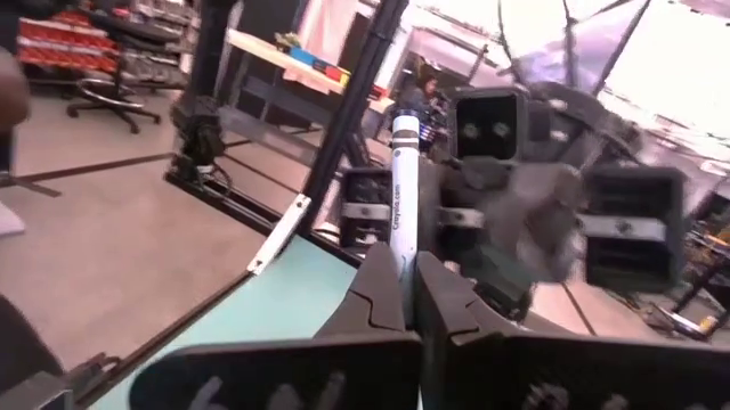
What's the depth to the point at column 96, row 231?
67.0 in
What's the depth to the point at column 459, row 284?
3.3 in
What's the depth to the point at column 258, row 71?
119.8 in
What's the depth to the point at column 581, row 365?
1.5 in
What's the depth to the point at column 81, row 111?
108.5 in
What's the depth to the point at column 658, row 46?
140.3 in
